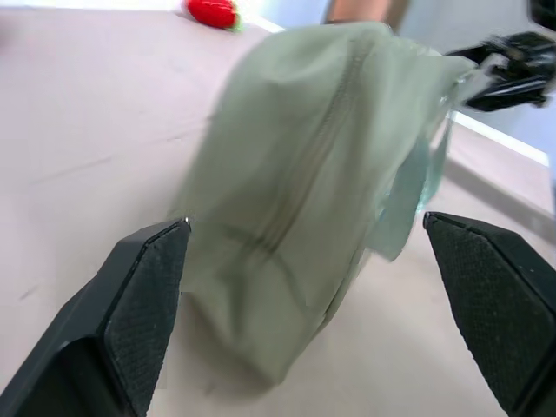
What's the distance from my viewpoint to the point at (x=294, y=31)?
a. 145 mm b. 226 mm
a

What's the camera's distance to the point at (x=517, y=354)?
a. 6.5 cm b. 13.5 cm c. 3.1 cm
a

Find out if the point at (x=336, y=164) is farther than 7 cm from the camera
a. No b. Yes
b

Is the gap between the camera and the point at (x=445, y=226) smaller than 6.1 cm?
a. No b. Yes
a

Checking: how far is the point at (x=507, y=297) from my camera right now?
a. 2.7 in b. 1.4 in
a

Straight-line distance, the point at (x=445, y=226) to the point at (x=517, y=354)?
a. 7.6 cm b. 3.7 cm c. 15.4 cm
b

